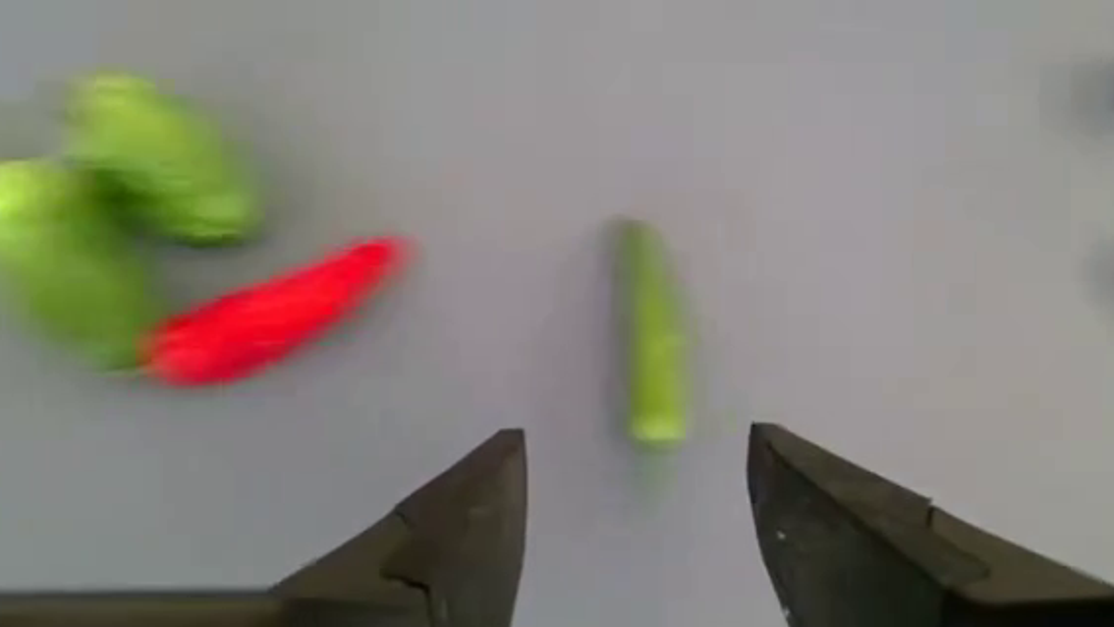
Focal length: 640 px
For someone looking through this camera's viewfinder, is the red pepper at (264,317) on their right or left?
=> Left
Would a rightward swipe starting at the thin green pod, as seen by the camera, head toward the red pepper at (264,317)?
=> No
